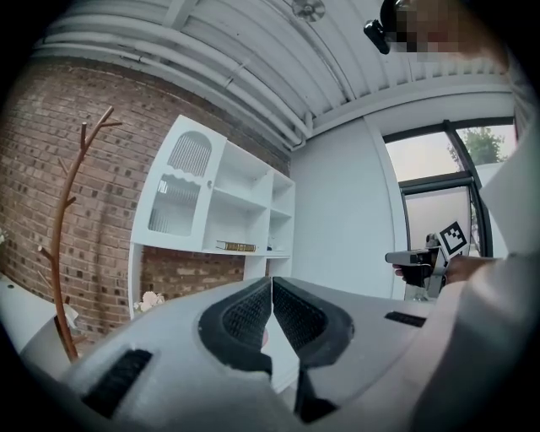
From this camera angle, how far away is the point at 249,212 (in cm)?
99.5

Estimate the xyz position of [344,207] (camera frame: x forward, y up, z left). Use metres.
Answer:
(1.061, 0.069, -0.693)

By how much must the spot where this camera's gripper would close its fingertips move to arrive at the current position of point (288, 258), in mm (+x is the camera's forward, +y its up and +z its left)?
(868, -297, -148)

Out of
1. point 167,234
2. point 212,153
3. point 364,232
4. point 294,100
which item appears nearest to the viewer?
point 167,234

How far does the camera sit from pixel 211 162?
0.594 meters

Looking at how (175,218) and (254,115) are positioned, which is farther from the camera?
(254,115)

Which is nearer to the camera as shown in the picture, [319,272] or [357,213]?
[357,213]

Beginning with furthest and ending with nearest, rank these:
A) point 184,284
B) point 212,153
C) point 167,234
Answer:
point 184,284 > point 212,153 > point 167,234

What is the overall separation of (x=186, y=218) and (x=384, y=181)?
140.6cm

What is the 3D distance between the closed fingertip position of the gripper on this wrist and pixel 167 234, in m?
0.523

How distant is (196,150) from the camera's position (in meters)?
0.546

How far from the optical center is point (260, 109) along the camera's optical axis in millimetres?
985

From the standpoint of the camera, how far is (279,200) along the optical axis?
3.921 ft

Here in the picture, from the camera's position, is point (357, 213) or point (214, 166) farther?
point (357, 213)

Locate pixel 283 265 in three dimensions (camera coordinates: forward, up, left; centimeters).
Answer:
(100.0, -41.6, -11.9)

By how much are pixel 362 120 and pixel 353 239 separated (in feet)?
4.346

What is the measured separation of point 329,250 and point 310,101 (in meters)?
1.669

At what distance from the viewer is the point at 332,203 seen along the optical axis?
1.152m

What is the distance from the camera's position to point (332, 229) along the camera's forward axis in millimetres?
1100

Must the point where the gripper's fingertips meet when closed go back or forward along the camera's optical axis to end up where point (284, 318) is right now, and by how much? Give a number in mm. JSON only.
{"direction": "back", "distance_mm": 23}

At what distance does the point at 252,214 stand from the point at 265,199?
0.512 ft

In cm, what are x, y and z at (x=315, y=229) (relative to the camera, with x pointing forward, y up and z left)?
(121.7, -15.1, -47.1)

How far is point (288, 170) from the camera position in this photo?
165.3cm

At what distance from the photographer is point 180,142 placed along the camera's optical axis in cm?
49.3

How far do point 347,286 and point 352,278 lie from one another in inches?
3.26

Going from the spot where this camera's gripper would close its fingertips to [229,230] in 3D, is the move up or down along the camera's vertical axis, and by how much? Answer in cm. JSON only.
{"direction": "down", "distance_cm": 6.2}

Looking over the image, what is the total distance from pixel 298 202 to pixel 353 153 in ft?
2.644
